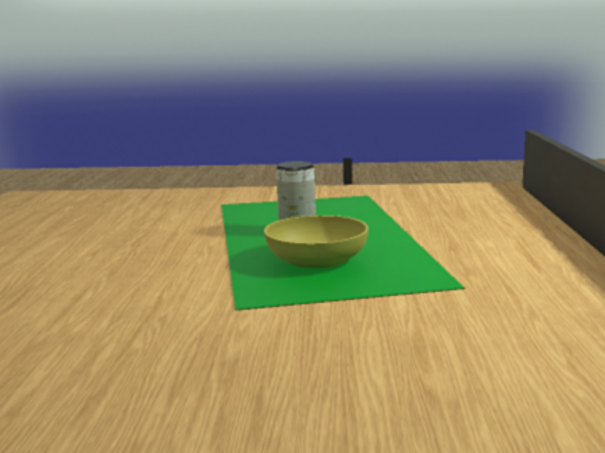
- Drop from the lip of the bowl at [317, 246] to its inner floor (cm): 4.9cm
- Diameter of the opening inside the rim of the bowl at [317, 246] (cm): 15.4cm
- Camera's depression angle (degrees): 16 deg
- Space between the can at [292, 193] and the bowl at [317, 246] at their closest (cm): 5.0cm
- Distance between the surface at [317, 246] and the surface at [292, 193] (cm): 21.3cm
